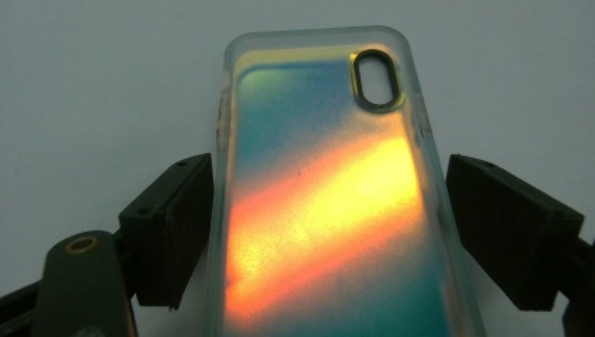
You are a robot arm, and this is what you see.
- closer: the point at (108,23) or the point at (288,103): point at (288,103)
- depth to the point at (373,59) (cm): 10.8
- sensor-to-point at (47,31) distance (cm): 14.4
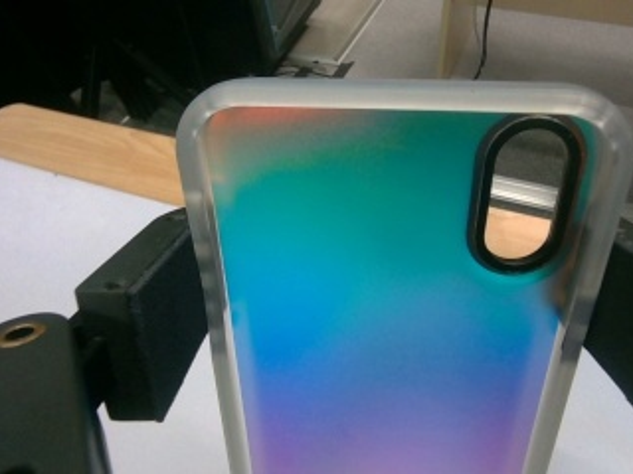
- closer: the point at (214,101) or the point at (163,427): point at (214,101)
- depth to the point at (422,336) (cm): 8.8
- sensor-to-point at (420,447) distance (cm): 10.2
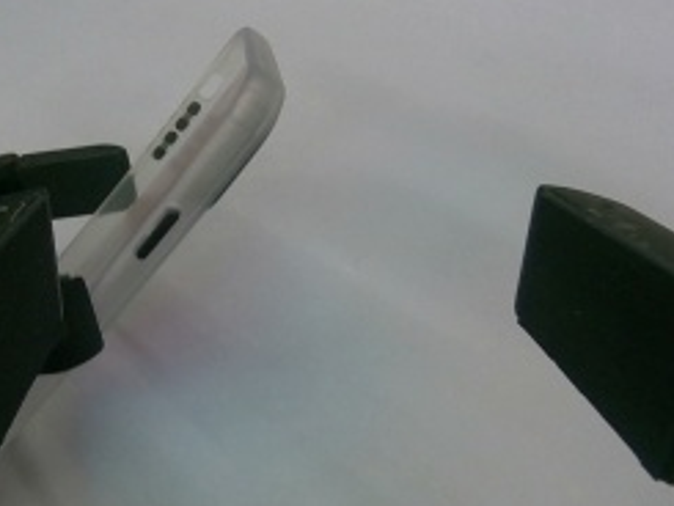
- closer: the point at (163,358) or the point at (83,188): point at (83,188)
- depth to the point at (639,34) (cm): 27.4
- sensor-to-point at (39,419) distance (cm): 25.2
